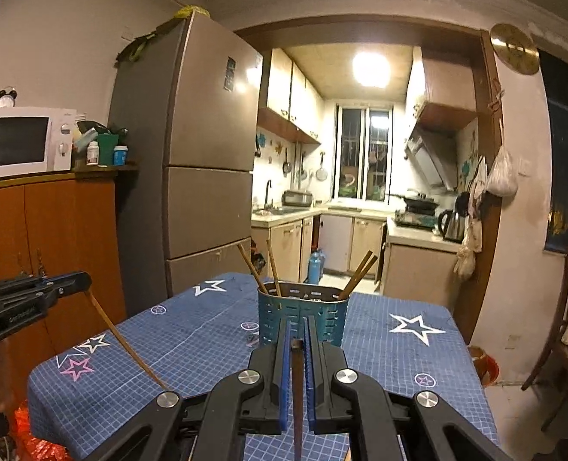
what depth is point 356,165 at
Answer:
3.49 meters
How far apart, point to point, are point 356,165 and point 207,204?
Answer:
2.86 meters
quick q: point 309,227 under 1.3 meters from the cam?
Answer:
no
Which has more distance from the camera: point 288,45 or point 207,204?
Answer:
point 288,45
